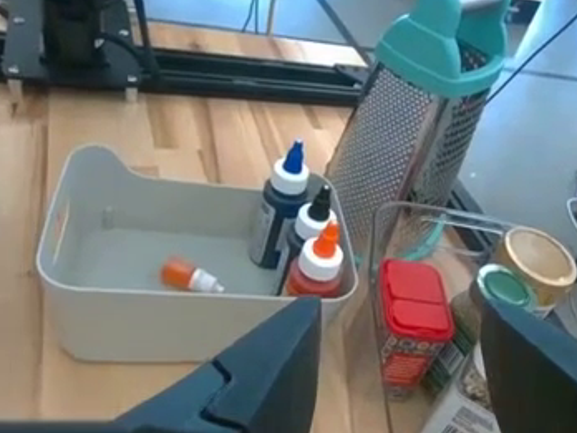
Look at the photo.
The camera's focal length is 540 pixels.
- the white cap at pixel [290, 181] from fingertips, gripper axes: 0.064 m left, 0.056 m down, 0.292 m forward
